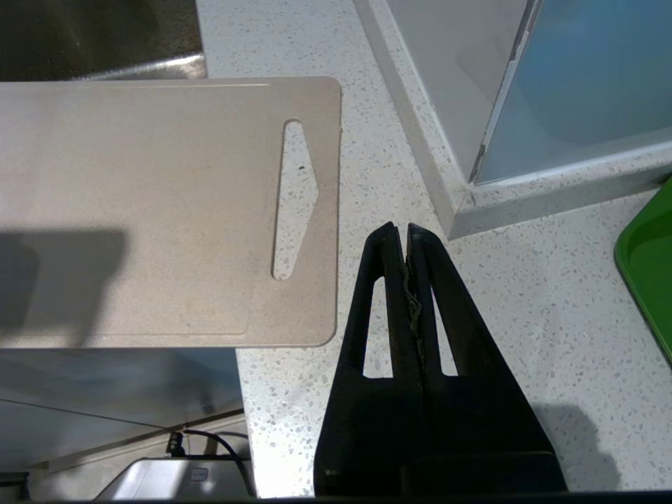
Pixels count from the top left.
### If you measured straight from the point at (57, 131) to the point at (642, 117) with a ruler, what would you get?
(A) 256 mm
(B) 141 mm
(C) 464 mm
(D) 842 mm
(C)

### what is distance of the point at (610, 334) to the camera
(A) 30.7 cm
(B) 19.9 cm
(A)

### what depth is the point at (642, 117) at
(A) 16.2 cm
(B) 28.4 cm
(B)

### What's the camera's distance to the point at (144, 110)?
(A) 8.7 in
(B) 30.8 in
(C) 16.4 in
(C)

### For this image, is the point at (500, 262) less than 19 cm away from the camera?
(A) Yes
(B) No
(B)

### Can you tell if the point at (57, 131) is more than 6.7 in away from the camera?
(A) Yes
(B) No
(A)

